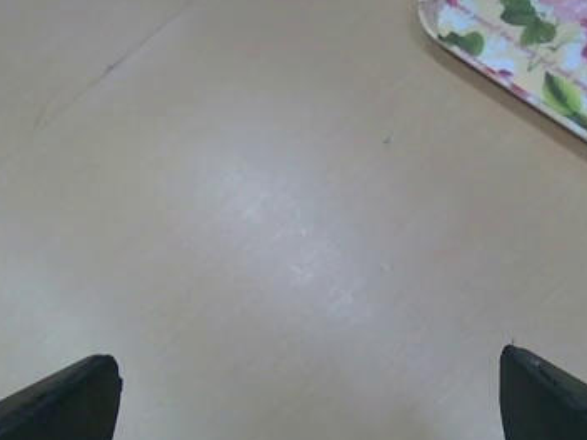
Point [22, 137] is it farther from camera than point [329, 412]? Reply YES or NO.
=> YES.
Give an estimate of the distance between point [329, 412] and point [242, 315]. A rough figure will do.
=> 6 cm.
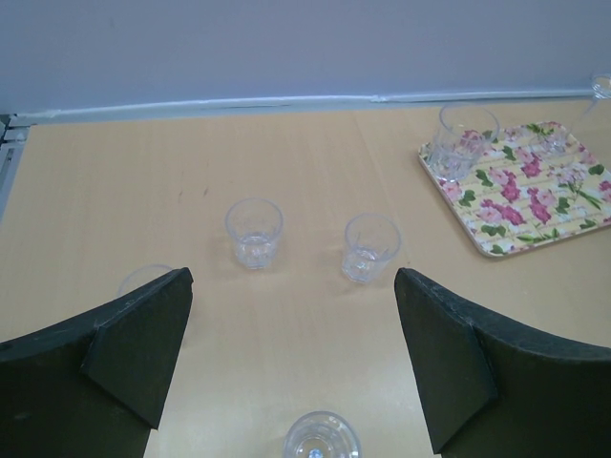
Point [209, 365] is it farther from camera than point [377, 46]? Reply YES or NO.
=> NO.
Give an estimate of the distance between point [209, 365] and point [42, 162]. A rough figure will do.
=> 38 cm.
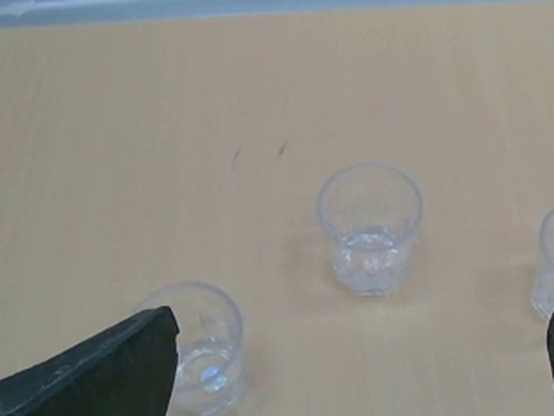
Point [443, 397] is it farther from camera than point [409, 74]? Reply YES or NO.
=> NO.
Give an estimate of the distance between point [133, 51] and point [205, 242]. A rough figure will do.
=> 21 cm.
